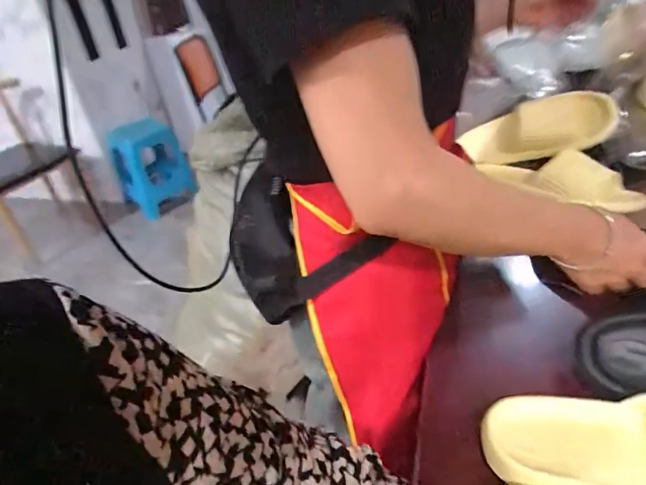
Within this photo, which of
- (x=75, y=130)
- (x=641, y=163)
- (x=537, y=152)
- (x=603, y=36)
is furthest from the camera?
(x=75, y=130)

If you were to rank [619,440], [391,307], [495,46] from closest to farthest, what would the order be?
[619,440], [391,307], [495,46]

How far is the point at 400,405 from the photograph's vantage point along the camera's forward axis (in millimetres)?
506

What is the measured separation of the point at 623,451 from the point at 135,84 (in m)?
2.752

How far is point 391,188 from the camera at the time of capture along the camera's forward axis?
0.931ft

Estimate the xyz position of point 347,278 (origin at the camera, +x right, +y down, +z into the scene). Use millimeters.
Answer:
(25, 37, 442)

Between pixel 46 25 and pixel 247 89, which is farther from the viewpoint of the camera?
pixel 46 25

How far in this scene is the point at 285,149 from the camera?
1.707 ft

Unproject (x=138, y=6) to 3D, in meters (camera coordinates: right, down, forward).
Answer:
(-0.934, -1.195, 2.139)

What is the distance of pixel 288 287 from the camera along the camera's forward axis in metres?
0.469

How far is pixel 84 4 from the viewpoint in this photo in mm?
2094

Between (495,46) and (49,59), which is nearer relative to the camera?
(495,46)

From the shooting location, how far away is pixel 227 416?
233 millimetres

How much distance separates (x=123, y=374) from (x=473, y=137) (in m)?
0.796

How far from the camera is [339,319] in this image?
46.6 cm

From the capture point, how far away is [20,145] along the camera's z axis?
2107mm

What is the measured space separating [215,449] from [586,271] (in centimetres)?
36.4

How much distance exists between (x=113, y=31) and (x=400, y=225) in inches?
98.26

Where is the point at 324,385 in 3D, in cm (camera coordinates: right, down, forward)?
(0.1, 18.1, 53.7)

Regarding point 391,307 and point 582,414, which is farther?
point 391,307

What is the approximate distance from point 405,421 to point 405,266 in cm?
20.9

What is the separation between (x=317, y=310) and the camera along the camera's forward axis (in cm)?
46.6

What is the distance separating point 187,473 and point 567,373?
0.435m
